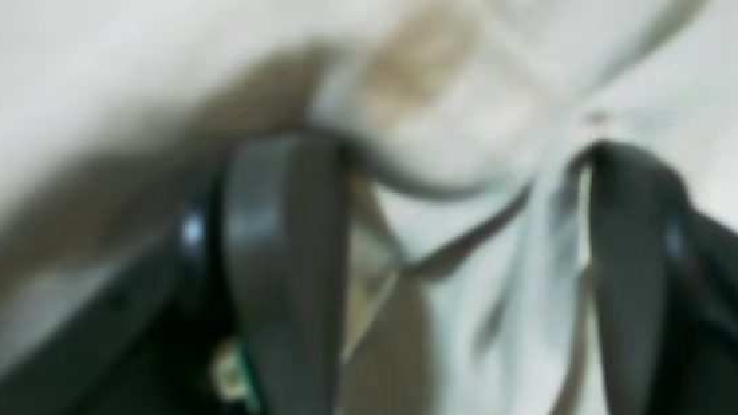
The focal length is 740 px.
foreground pick, the t-shirt seen at (465, 327) vs the spot at pixel (252, 190) ... The spot at pixel (252, 190)
the spot at pixel (77, 18) range from camera ... 105 mm
d(the spot at pixel (188, 147), the t-shirt seen at (465, 327)) ... 50 mm
the spot at pixel (267, 90) camera depth ... 106 mm
